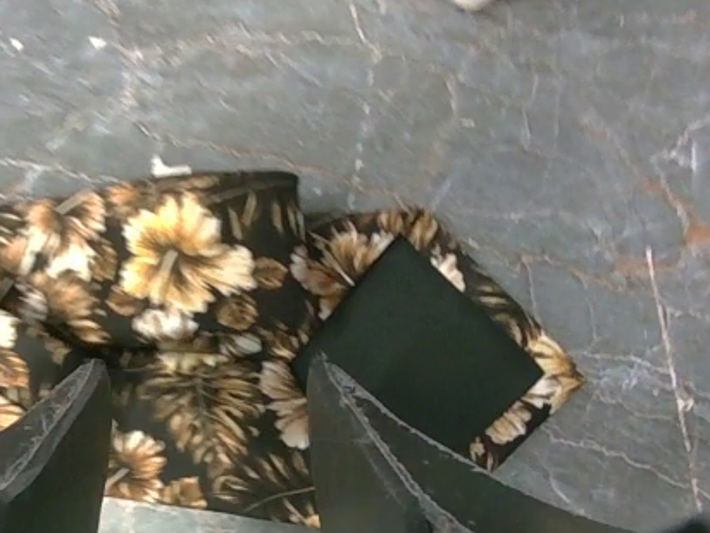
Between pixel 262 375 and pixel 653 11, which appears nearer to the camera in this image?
pixel 262 375

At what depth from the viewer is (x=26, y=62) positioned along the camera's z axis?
210 millimetres

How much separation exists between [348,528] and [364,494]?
0.01 m

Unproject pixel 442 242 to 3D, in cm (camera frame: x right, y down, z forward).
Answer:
(1.9, -0.5, 18.2)

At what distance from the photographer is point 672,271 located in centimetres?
18.9

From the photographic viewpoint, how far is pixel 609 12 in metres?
0.20

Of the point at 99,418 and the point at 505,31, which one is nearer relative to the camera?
the point at 99,418

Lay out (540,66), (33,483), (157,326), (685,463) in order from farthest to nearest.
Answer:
(540,66)
(685,463)
(157,326)
(33,483)

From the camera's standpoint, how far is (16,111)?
0.21 m

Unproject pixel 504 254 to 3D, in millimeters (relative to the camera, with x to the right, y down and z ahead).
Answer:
(35, -3, 192)

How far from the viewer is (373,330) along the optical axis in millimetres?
173

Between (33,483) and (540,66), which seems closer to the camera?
(33,483)

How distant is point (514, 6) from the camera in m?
0.20

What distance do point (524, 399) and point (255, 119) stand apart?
0.10 metres

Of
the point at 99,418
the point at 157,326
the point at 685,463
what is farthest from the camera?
the point at 685,463

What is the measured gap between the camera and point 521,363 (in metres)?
0.17

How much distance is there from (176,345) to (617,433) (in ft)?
0.34

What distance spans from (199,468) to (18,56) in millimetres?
135

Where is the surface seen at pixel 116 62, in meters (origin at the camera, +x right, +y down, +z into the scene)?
(-0.069, -0.059, 0.208)

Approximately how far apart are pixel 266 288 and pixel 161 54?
89 millimetres

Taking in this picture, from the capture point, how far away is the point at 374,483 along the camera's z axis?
89 mm

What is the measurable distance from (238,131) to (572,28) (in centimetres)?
8.8

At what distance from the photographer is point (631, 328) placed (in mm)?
187
